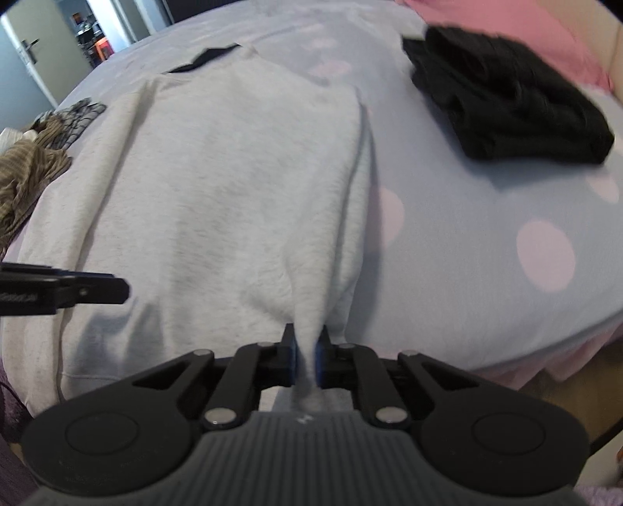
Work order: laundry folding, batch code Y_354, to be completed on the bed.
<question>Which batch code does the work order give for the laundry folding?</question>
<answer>Y_354</answer>
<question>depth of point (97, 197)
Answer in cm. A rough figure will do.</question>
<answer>30 cm</answer>
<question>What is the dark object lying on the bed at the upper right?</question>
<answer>It is a folded black piece of fabric, probably clothing.</answer>
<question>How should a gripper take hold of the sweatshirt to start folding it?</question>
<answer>Pinch an edge gently, then lift slowly.</answer>
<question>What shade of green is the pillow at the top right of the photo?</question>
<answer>The pillow at the top right isn't green; it is pink.</answer>
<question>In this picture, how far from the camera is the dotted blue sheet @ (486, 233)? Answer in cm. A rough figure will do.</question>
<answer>22 cm</answer>
